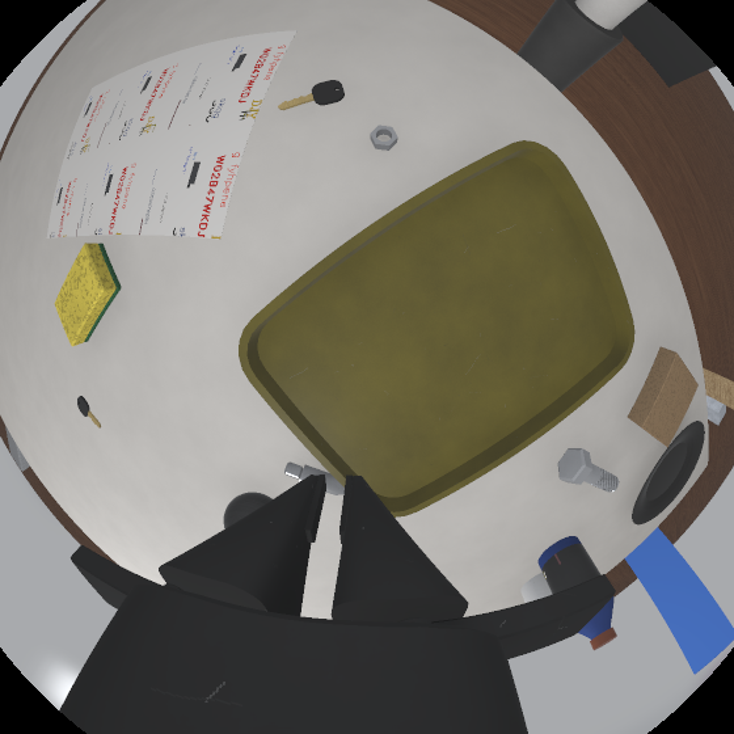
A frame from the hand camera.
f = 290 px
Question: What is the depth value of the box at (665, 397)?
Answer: 17.5 centimeters

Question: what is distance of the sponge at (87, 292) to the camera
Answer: 16.3 centimeters

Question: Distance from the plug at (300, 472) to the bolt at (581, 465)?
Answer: 24.2 centimeters

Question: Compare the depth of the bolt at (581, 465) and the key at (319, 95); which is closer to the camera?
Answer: the key

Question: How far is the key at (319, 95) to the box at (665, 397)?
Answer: 40.5 centimeters

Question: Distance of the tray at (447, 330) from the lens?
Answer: 18.9 centimeters

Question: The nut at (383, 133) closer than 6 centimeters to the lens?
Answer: no

